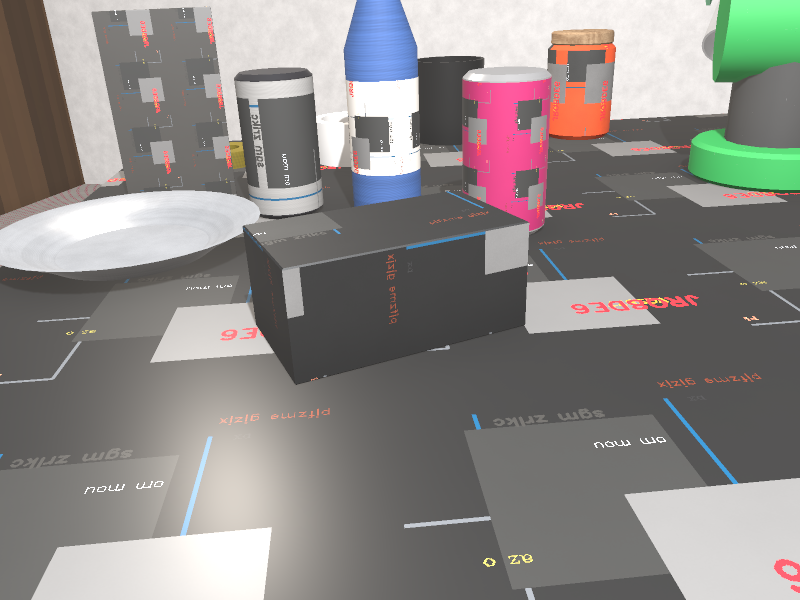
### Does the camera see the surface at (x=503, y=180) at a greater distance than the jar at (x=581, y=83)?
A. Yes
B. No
B

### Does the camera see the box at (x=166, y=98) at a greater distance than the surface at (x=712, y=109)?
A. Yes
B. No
B

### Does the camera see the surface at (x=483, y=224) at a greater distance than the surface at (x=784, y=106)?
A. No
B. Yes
A

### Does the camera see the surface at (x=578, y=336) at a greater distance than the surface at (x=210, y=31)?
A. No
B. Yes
A

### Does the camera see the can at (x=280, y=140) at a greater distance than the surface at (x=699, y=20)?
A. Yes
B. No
B

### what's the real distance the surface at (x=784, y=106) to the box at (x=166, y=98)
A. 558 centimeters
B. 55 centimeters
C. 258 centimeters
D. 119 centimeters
B

